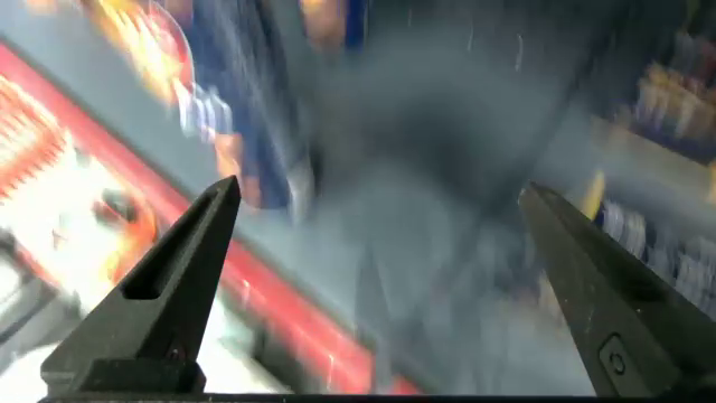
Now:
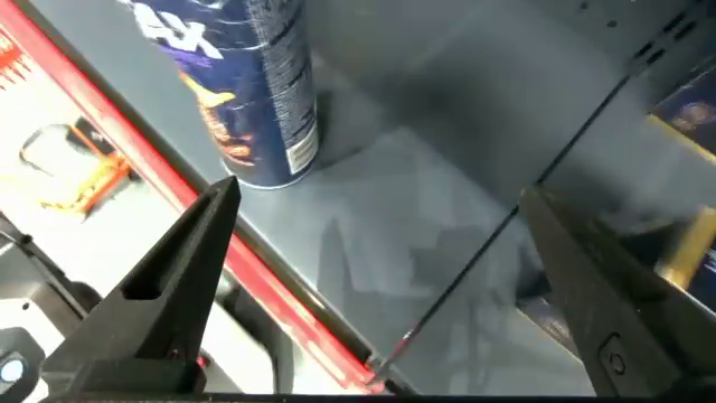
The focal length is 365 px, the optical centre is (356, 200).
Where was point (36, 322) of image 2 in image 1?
hidden
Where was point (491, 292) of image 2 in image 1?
[477, 287]
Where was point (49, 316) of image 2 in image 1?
hidden
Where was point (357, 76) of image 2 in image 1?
[344, 119]
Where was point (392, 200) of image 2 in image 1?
[382, 217]
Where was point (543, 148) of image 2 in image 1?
[510, 160]
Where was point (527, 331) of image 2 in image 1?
[513, 318]
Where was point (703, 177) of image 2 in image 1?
[654, 168]
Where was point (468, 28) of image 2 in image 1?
[434, 70]
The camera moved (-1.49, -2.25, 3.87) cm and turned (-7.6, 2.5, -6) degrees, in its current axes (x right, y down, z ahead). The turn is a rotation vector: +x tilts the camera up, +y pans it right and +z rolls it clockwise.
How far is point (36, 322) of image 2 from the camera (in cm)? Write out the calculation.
Same point in image 1: hidden, so can't triangulate
Depth ≈ 32.7 cm
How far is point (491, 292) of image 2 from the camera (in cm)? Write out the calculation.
Same point in image 1: (477, 287)
Lens distortion: small
Corrected for the turn = (477, 287) rotated by (7.6, -2.5, 6) degrees = (450, 247)
Shift in y = 247 - 292 = -45 px
Pixels from centre = 247 - 200 = 47 px
Depth = (focal length × move down - pixels from centre × move ahead) / shift = (365 × (-2.25) - 47 × 3.87) / (-45) = (-821.25 - 181.89) / (-45) = -1003.14 / (-45) = 22.3 cm
